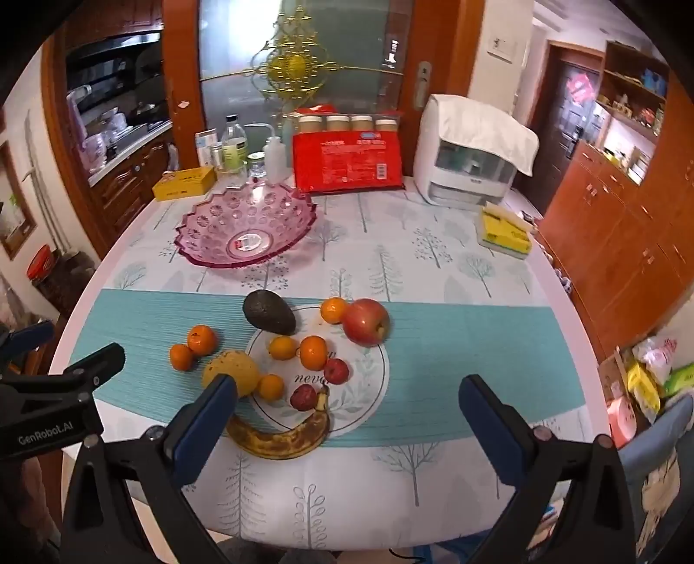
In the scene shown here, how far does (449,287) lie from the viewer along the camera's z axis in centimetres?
46.8

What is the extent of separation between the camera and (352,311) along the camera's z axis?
35.6cm

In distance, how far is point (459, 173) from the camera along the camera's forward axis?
55.6 centimetres

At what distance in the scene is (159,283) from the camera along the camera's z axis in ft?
1.38

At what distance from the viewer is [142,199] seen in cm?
125.6

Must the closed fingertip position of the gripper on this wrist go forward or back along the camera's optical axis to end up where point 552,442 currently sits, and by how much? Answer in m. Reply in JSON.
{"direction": "back", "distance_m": 0.073}

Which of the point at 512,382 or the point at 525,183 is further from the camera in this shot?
the point at 525,183

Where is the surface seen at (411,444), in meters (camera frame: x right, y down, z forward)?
(0.081, 0.185, 0.293)

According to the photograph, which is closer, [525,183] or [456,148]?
[456,148]

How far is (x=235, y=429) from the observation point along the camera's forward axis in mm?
264

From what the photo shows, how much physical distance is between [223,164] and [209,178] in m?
0.07

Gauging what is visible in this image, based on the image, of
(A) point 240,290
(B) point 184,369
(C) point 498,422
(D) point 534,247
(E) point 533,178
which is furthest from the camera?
(E) point 533,178

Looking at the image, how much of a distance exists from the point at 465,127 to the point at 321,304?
497mm

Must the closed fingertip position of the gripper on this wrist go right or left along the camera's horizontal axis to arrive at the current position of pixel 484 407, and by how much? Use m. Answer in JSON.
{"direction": "right", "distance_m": 0.051}

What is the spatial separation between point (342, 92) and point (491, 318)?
70.2 centimetres

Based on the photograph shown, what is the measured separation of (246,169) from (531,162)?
78.4cm

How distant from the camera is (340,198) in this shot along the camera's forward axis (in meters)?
0.63

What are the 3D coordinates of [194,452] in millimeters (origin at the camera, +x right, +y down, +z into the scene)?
(-52, 52, 68)

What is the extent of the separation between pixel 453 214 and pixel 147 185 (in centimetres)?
182.3

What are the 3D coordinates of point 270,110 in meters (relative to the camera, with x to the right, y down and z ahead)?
(-0.234, -0.568, 0.632)

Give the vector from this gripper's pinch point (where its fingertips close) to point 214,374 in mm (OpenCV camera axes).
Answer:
(-155, 50, 138)

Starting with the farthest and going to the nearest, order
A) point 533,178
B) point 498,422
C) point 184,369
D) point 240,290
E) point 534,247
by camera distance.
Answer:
point 533,178 > point 534,247 > point 240,290 > point 184,369 > point 498,422

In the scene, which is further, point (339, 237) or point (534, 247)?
point (534, 247)

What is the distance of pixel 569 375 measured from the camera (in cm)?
35.4

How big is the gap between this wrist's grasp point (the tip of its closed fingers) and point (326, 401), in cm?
21.6

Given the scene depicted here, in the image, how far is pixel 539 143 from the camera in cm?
216.0

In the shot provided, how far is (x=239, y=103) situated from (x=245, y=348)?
0.72 meters
